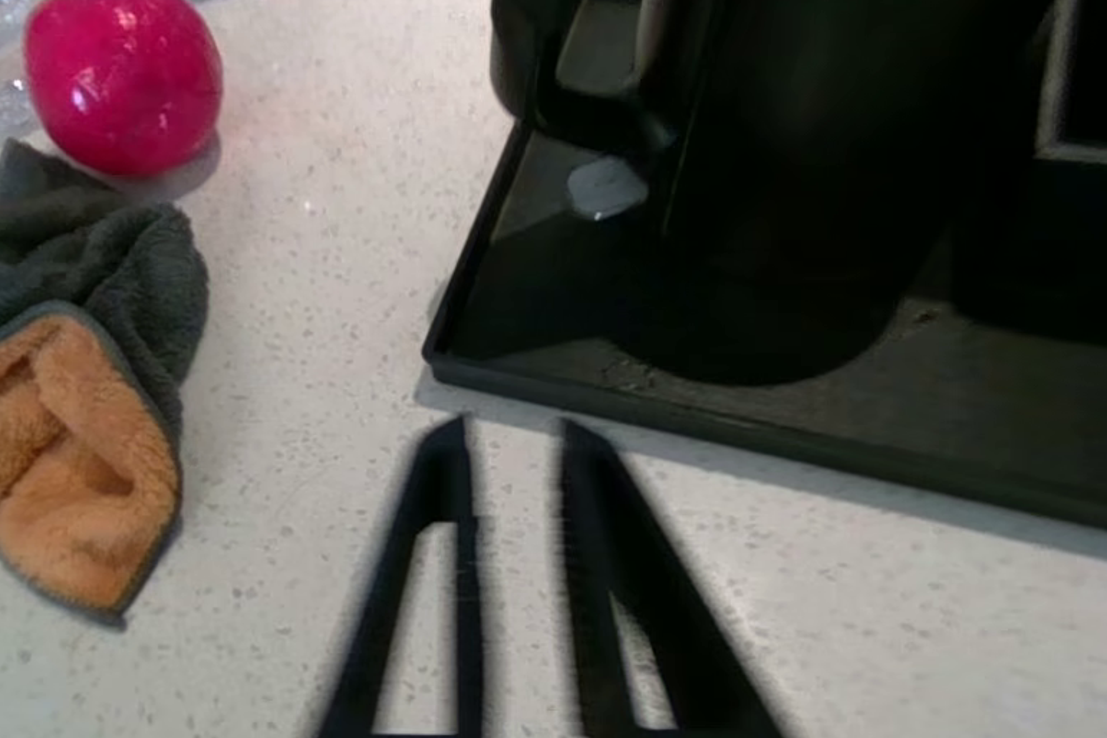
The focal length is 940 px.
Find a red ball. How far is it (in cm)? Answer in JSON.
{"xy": [124, 66], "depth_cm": 35.9}
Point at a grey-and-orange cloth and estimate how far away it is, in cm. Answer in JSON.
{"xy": [9, 342], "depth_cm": 32.4}
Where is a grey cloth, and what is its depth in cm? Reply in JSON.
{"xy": [72, 246], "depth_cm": 36.0}
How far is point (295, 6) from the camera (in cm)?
46.8
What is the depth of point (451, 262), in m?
0.378
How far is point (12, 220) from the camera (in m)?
0.355
